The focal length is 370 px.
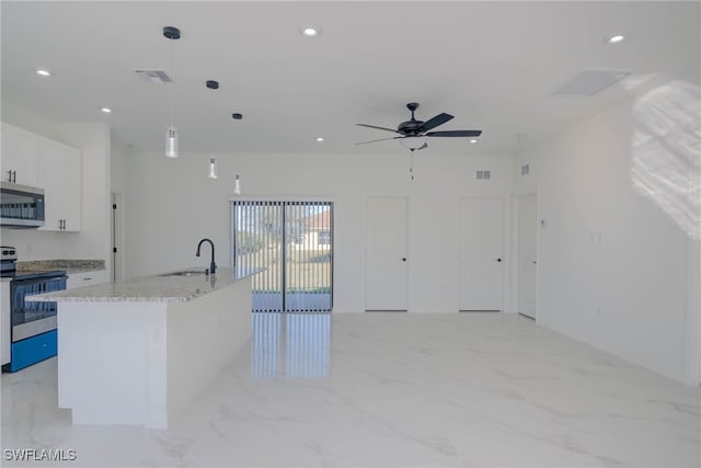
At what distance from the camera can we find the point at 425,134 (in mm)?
4035

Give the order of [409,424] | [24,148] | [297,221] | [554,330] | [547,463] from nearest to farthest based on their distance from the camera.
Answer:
[547,463] → [409,424] → [24,148] → [554,330] → [297,221]

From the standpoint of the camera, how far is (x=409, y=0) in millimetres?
2383

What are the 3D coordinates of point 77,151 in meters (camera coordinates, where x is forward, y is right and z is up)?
(5.00, -3.65, 1.10)

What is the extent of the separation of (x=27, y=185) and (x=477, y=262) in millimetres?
6602

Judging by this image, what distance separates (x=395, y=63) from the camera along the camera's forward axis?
10.6 feet

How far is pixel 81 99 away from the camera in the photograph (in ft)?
13.6

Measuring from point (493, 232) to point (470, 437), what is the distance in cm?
491

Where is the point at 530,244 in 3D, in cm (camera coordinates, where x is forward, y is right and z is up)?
(634, 305, -19)

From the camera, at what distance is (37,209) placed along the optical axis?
434cm

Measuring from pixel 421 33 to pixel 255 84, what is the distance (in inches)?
68.6

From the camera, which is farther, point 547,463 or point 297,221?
point 297,221

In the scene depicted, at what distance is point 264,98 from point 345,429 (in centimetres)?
332

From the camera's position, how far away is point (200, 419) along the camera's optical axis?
275cm

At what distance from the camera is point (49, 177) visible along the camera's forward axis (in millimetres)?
4566

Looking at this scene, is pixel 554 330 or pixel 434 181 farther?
pixel 434 181

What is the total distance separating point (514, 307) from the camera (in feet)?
22.3

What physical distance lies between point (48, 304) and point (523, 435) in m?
4.73

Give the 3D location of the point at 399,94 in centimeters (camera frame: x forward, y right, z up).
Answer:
(392, 51, 146)

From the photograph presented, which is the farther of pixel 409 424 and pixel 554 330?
pixel 554 330

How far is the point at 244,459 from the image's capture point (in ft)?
7.45

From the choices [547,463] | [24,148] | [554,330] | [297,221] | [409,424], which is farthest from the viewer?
[297,221]

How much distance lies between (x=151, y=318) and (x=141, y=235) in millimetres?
4673
